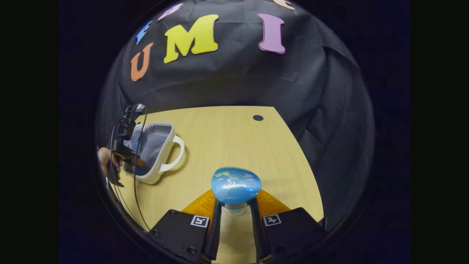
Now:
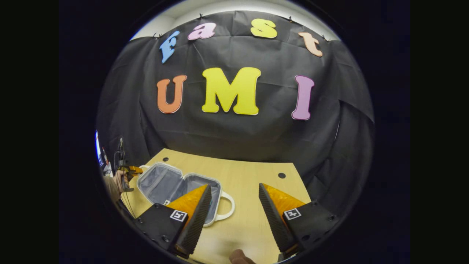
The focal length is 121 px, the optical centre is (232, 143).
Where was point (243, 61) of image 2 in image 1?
[202, 14]
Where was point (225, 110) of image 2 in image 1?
[184, 53]
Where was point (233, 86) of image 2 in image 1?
[191, 32]
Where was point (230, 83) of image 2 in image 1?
[188, 31]
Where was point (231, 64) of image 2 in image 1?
[190, 18]
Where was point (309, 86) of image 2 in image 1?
[277, 23]
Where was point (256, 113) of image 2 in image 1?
[216, 48]
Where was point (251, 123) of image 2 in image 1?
[212, 60]
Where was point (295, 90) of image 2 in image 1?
[260, 24]
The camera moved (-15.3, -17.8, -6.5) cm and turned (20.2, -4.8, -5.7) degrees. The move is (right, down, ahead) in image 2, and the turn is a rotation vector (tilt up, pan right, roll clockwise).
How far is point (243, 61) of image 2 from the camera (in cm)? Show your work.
In image 1: (202, 14)
Lens distortion: too large to triangulate
Estimated depth ≈ 60.4 cm
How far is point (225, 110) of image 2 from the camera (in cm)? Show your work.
In image 1: (184, 53)
Lens distortion: too large to triangulate
Estimated depth ≈ 75.6 cm
